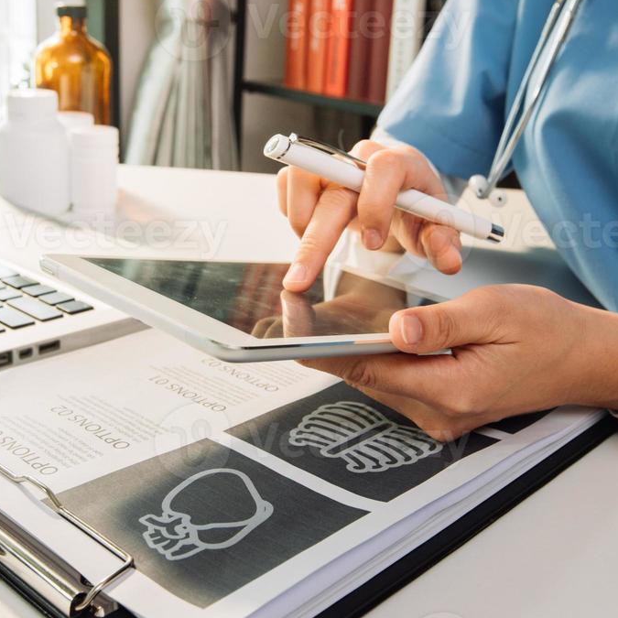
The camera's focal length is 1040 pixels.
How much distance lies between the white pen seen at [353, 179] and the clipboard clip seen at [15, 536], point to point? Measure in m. That's roughly 0.293 metres.
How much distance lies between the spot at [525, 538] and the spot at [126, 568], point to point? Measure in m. That's roughly 0.168 metres.
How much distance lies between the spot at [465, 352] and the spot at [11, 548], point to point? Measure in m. That's roughly 0.217 metres.
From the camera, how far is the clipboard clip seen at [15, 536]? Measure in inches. Depth: 16.0 inches.
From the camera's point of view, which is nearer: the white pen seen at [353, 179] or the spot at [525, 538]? The closer one is the spot at [525, 538].
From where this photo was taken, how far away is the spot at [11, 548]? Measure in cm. Its depth is about 40.0 centimetres.
